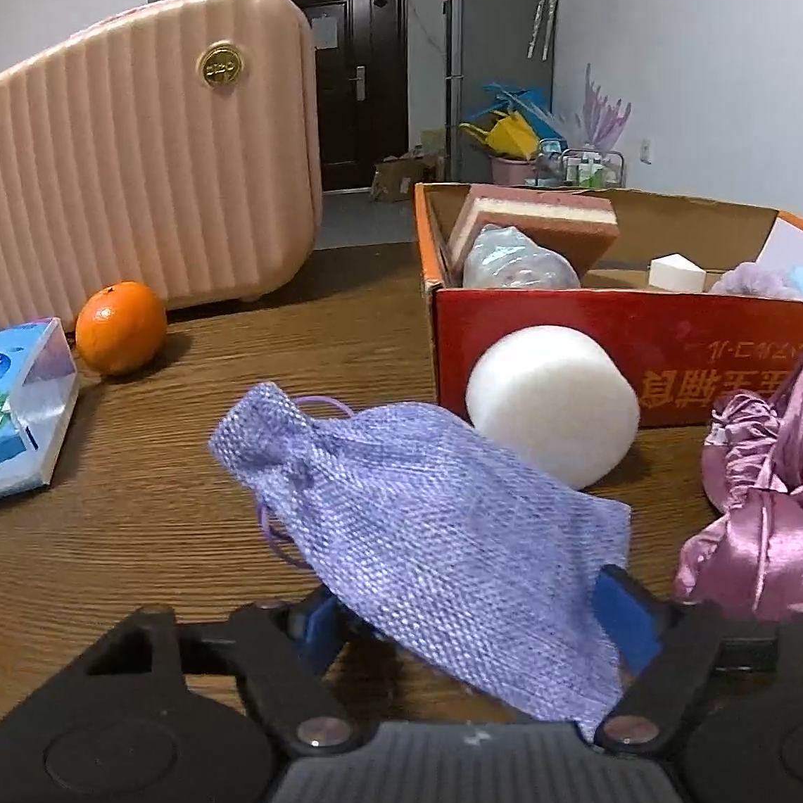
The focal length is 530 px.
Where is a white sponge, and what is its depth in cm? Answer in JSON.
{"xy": [547, 393], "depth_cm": 18.0}
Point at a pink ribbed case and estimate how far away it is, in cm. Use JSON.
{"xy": [97, 164], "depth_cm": 24.4}
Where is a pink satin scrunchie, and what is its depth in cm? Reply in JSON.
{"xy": [782, 462], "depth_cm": 16.2}
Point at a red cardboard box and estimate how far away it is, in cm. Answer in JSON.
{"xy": [684, 348], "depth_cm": 21.0}
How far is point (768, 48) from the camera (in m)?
0.82
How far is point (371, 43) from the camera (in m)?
3.31
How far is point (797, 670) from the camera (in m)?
0.07
